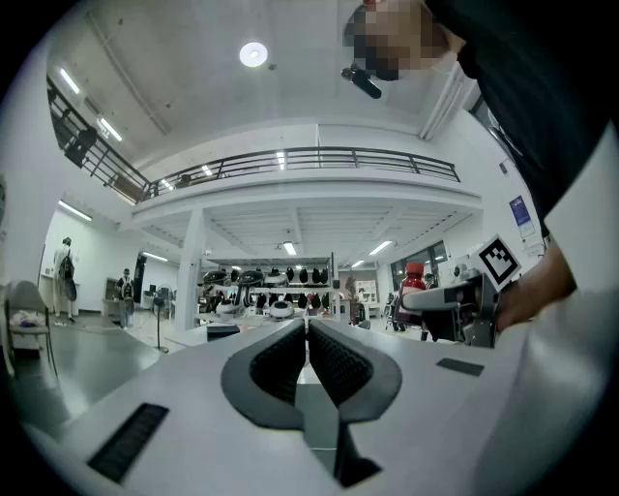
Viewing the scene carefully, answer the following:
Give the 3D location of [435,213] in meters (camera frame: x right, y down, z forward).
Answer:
(2.926, -0.832, 2.667)

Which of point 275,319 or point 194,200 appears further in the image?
point 194,200

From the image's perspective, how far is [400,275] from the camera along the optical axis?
525.2 cm

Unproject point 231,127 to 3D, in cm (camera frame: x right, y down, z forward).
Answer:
(-191.0, -310.7, 282.7)

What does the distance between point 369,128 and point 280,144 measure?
2386mm

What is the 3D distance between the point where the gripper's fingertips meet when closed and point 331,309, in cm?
226.6

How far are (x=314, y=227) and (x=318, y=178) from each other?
146.7cm

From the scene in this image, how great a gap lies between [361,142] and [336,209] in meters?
1.849

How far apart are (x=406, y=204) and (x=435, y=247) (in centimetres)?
313.1

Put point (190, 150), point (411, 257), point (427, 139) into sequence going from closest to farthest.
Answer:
point (427, 139)
point (190, 150)
point (411, 257)

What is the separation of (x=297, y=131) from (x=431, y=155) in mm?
3530

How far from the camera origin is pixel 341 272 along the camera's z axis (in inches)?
231.39

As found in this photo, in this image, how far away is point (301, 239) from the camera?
3701 millimetres

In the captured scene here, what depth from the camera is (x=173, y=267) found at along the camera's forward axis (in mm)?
4910

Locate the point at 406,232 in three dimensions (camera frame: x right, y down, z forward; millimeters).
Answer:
(2836, -489, 3708)

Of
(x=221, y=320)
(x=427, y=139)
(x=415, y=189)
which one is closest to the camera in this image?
(x=221, y=320)

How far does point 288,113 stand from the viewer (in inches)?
104.37

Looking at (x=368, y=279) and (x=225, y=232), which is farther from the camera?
(x=368, y=279)

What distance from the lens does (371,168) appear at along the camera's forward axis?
7.725 ft

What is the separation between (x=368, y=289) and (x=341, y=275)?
4.103ft

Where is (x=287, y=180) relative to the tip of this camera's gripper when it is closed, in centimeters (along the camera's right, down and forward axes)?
(-29.0, -106.1, 189.2)

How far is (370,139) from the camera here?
9.278 ft

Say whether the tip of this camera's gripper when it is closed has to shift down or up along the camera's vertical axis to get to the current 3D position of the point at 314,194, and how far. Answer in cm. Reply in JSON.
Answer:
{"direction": "up", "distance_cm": 83.5}

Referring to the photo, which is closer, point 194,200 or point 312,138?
point 194,200

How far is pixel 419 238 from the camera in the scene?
398.9cm

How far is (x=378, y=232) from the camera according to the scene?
343.7 cm

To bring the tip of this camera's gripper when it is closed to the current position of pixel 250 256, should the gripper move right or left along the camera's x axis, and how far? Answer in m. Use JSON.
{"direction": "left", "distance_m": 0.774}
